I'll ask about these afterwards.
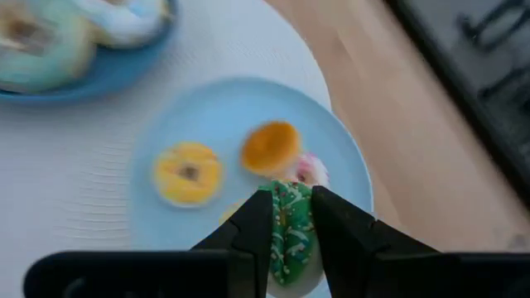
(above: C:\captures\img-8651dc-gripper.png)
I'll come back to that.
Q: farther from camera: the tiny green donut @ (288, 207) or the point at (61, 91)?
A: the point at (61, 91)
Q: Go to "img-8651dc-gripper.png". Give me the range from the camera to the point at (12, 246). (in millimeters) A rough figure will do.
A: approximately 161 mm
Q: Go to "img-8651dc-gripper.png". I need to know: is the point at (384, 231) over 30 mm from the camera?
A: yes
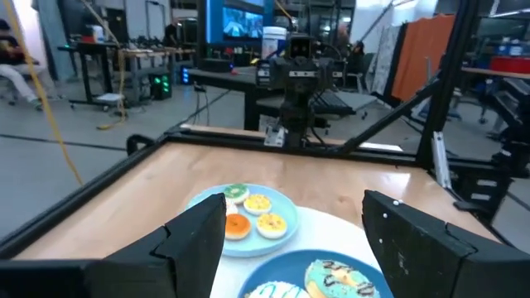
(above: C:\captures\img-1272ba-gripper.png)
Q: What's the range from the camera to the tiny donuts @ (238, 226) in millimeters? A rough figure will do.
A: approximately 415 mm
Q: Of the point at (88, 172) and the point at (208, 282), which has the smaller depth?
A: the point at (208, 282)
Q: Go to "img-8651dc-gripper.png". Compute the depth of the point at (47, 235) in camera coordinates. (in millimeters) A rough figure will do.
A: approximately 168 mm
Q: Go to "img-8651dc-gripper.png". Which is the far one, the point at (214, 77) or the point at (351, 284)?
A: the point at (214, 77)
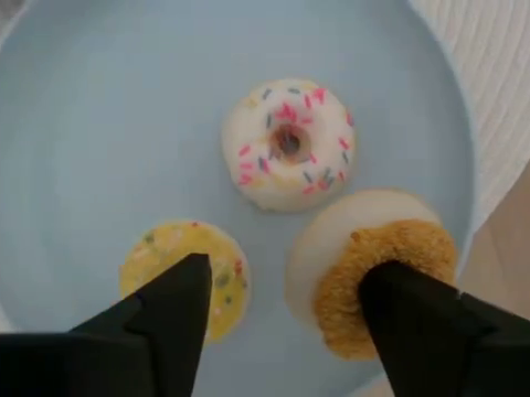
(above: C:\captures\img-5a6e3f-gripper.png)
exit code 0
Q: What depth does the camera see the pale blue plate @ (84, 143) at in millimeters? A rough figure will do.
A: approximately 142 mm
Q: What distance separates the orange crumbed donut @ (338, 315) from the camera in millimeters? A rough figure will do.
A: approximately 94 mm
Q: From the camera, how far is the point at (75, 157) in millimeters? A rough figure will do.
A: approximately 142 mm
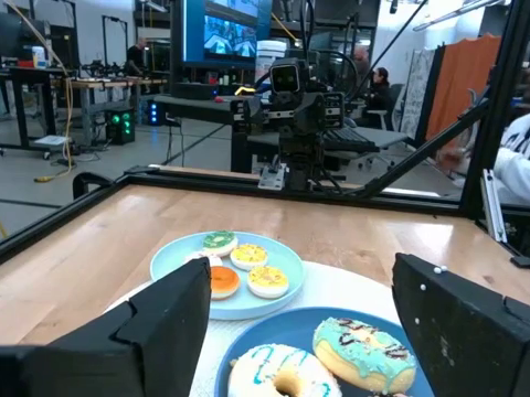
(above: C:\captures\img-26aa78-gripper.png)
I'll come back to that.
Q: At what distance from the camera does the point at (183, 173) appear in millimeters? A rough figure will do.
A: approximately 829 mm
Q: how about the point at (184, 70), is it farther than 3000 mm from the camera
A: no
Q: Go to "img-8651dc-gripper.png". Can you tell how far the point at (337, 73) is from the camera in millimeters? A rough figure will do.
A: approximately 313 mm
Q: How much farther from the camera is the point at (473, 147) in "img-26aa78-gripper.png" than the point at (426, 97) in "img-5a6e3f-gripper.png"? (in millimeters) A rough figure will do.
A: 589 mm
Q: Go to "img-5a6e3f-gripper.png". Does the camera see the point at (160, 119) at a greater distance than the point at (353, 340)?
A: yes
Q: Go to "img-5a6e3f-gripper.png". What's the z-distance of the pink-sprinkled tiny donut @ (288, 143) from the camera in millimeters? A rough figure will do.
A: approximately 128 mm
